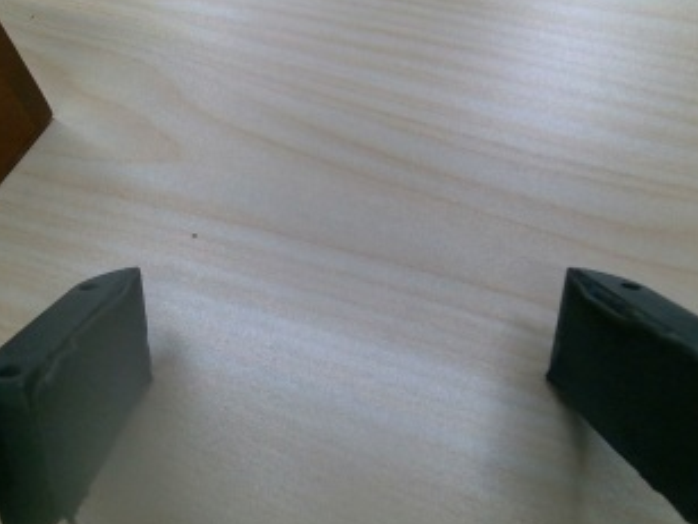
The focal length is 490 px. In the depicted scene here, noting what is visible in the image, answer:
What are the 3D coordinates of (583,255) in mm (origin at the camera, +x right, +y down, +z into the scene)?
(55, -2, 121)

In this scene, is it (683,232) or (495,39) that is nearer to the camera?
(683,232)

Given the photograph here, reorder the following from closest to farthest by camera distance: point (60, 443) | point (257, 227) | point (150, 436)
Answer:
point (60, 443), point (150, 436), point (257, 227)

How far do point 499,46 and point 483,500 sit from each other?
128 millimetres

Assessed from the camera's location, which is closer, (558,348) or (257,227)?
(558,348)

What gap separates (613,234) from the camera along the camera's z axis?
12.4 centimetres

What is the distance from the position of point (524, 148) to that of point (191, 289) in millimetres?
94

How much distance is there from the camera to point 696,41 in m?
0.161

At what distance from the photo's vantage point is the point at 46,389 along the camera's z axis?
5.6cm

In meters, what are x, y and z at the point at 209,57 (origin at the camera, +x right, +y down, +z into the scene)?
(-0.042, -0.061, 0.145)

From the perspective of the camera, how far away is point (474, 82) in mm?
146

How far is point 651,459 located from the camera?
0.072m

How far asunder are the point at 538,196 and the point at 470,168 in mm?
18

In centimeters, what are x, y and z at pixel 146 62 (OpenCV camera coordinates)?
(-6.0, -6.0, 14.2)

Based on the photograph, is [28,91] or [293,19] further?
[293,19]

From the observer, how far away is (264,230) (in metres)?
0.117

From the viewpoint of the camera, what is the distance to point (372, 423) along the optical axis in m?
0.098

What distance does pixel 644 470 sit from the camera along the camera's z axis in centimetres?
7.4

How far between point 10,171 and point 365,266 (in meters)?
0.095

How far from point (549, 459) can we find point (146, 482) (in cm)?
7.7

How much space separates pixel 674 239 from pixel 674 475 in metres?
0.074

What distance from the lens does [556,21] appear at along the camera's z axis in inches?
6.39

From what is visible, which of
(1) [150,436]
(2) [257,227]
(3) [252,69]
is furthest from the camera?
(3) [252,69]
